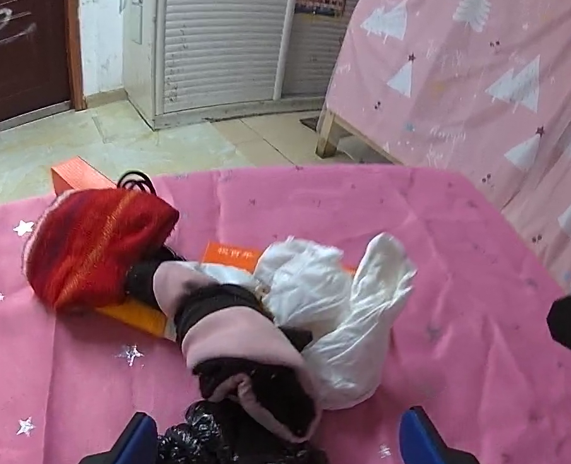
Query: Where along the depth axis is point (266, 171), counting from the camera?
Result: 0.306 m.
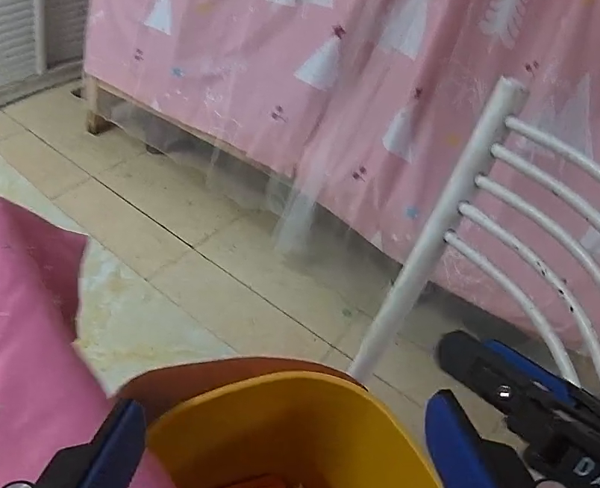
Query: Where along the depth axis is point (1, 61), counting from the camera?
Result: 1.629 m.
